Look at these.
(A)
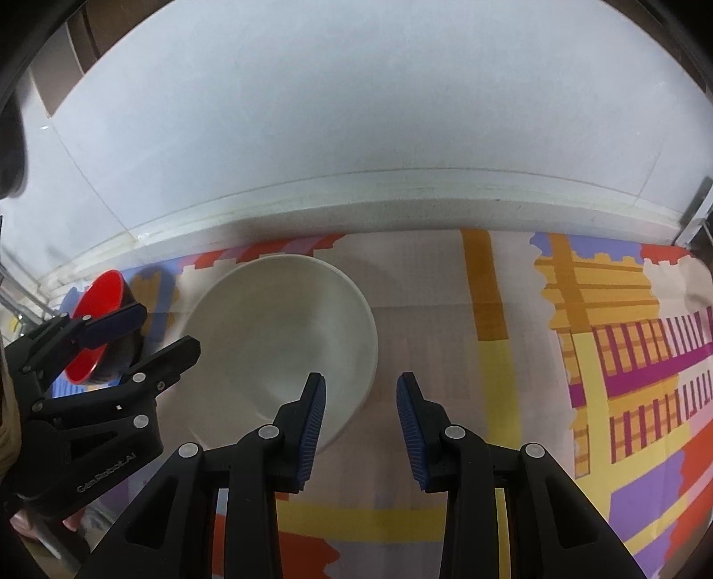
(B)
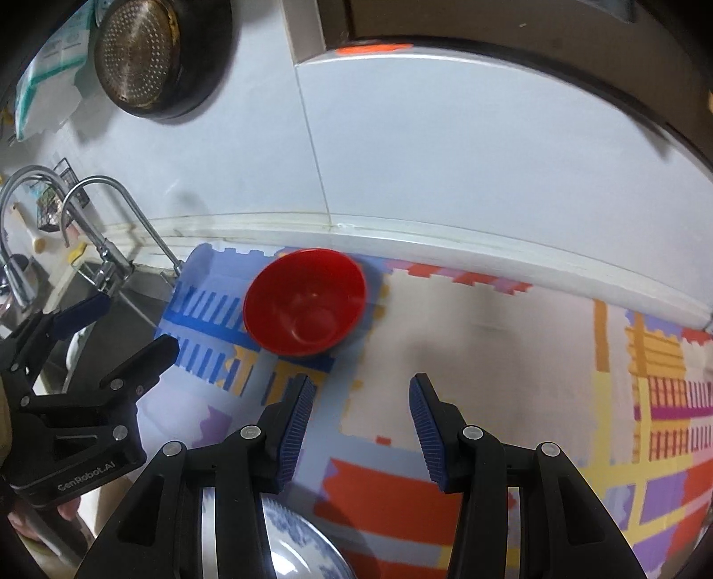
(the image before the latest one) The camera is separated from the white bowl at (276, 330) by 19.7 cm.
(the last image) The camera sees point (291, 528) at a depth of 16.5 cm.
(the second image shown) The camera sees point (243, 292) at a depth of 33.9 cm.
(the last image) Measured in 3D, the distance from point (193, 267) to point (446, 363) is 36.1 cm.
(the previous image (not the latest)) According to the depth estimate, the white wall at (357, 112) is 14.9 cm from the camera.
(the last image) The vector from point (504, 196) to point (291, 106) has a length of 22.4 cm.
